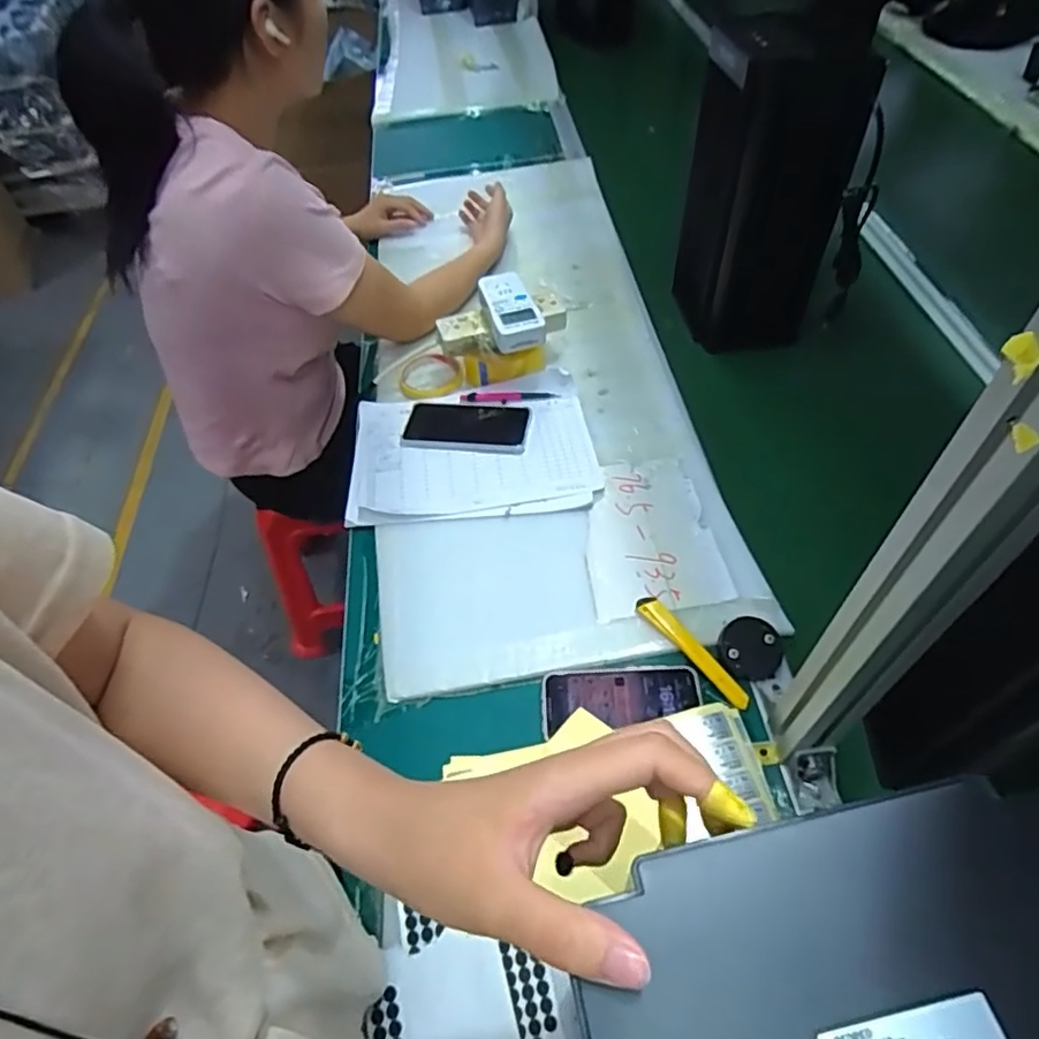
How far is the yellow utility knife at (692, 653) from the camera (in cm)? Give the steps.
Edge pixels: (640, 598), (748, 705)
True size across the line of sight ≈ 14.7 cm
Size in the image = √((748 − 640)² + (705 − 598)²) = 152 px
Focal length ≈ 660 px
Depth = focal length × true size ÷ size in the image = 660 × 14.7 ÷ 152 = 63.8 cm
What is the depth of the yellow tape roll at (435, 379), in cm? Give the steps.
Edge pixels: (399, 377), (463, 377)
True size across the line of sight ≈ 8.8 cm
Size in the image = 463 − 399 = 64 px
Depth = focal length × true size ÷ size in the image = 660 × 8.8 ÷ 64 = 90.8 cm
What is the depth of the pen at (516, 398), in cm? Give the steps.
Edge pixels: (460, 397), (558, 397)
True size across the line of sight ≈ 13.1 cm
Size in the image = 558 − 460 = 98 px
Depth = focal length × true size ÷ size in the image = 660 × 13.1 ÷ 98 = 88.2 cm
